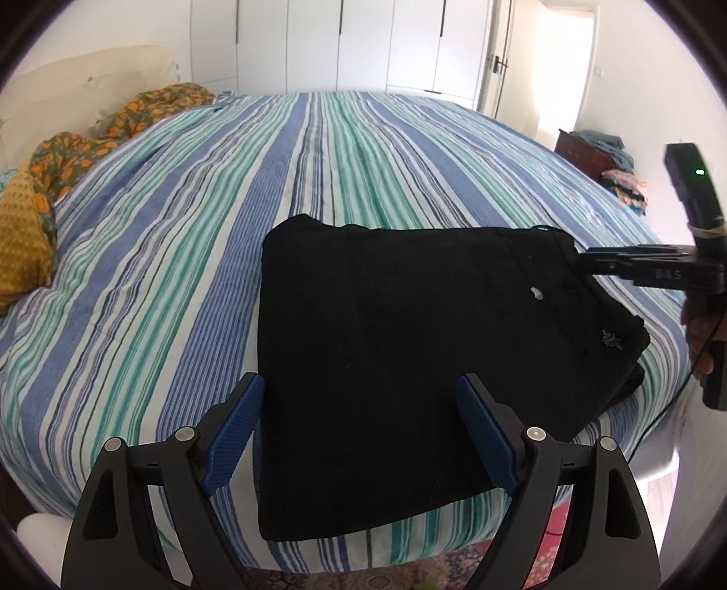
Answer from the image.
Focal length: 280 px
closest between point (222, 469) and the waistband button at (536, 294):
point (222, 469)
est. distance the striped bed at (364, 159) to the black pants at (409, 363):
41.3 cm
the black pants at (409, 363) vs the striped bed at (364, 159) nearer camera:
the black pants
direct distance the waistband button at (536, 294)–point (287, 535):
22.8 cm
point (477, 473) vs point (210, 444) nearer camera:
point (210, 444)
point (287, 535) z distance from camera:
8.6 cm
